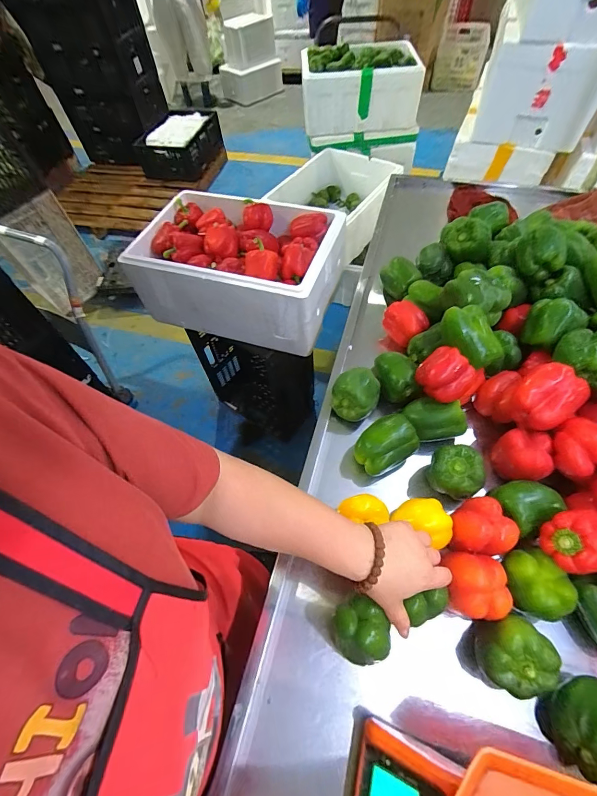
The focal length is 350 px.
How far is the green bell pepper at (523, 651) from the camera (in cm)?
42.4
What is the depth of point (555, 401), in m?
0.505
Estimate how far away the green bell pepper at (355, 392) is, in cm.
63.3
